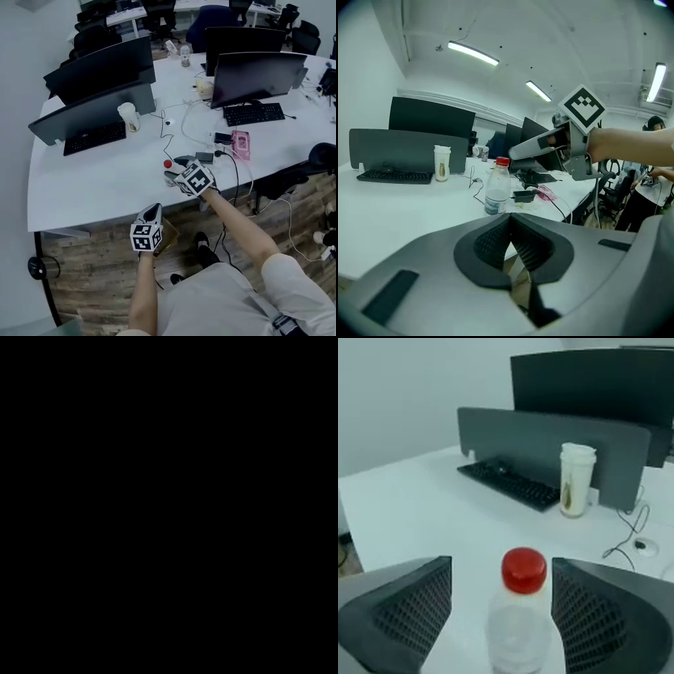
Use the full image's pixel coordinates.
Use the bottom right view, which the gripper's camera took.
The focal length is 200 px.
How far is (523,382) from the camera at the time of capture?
705 millimetres

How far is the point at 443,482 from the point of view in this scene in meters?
0.77

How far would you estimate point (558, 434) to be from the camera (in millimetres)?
581

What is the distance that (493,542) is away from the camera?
49.4 cm

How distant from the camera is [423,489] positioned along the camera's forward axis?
0.71 meters

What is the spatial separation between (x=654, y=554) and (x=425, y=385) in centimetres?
181.1

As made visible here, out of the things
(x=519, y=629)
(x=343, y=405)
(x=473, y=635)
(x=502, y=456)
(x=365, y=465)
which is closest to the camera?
(x=519, y=629)

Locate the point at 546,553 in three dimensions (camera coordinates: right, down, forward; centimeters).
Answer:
(8.8, 10.6, 46.1)

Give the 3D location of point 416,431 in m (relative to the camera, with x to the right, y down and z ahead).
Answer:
(-0.768, -0.609, 1.561)

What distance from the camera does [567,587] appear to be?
9.8 cm

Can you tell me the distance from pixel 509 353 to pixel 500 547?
2.28 metres

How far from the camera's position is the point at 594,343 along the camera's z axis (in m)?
2.26

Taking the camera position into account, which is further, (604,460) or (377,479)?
(377,479)

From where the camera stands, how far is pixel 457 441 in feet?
6.20

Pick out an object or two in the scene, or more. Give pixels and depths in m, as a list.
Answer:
- table (416, 504): 0.634 m
- bottle (519, 638): 0.157 m

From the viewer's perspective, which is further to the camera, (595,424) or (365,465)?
(365,465)

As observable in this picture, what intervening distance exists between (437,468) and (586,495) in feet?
2.13

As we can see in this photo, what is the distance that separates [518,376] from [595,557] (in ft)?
2.30
